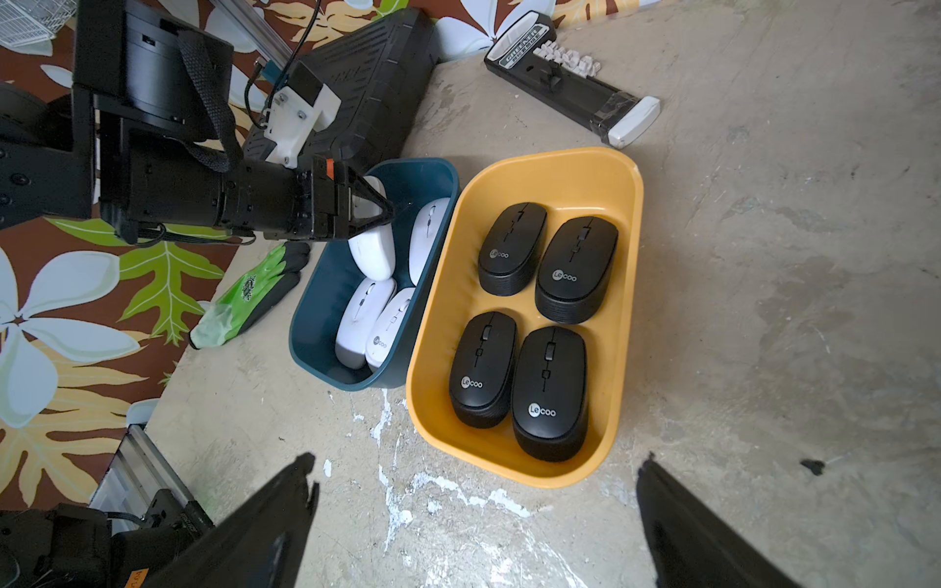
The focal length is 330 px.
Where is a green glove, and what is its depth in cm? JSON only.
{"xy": [262, 286], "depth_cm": 52.0}
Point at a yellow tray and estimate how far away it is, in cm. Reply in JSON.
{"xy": [580, 182], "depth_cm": 30.3}
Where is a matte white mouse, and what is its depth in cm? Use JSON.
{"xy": [374, 292], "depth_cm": 39.1}
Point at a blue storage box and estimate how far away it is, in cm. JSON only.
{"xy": [416, 180], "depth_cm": 40.1}
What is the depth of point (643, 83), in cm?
35.5
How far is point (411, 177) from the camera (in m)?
0.40
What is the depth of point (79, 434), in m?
0.54
